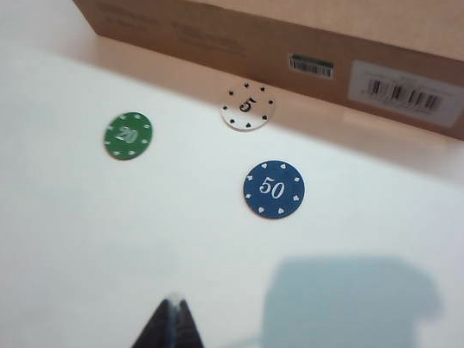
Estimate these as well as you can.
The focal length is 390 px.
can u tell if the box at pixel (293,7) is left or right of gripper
right

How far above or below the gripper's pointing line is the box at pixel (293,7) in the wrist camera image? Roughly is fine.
up by 0.03 meters

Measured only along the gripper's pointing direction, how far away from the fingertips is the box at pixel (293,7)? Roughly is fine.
0.16 meters

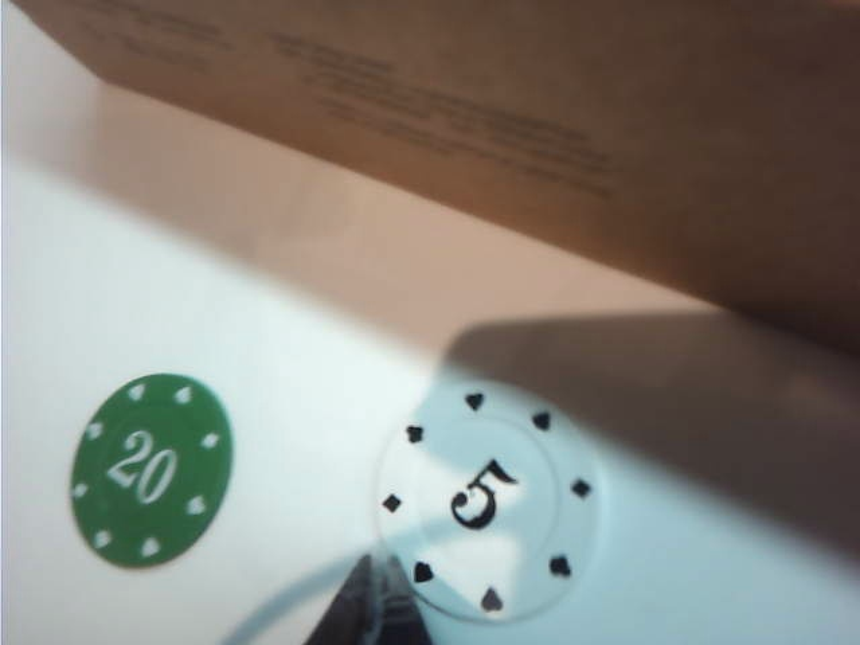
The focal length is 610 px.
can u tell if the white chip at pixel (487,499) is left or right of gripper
right

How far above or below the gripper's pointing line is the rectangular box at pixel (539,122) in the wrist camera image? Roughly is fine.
up by 0.06 meters

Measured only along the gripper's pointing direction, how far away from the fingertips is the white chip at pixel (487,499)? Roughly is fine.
0.01 meters

